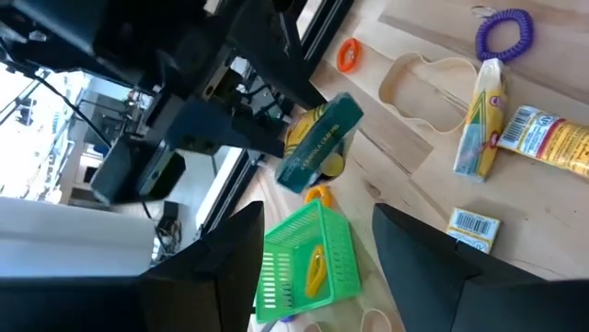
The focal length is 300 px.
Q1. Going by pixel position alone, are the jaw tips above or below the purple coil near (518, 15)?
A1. Below.

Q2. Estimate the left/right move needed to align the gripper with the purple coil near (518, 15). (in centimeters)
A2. Right: 18.3 centimeters.

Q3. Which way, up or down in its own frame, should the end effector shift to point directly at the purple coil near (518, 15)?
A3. Up.

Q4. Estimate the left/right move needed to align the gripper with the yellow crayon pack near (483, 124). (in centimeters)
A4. Right: 13.7 centimeters.

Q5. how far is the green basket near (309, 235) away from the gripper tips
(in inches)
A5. 12.4 inches.

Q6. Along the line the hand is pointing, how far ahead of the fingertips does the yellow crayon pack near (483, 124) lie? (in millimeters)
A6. 135 millimeters.

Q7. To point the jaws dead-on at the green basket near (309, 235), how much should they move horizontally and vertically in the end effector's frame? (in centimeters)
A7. Right: 0.7 centimeters, down: 17.4 centimeters.

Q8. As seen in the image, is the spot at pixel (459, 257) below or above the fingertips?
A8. Below.

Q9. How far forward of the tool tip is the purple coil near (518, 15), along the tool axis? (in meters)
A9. 0.191 meters.

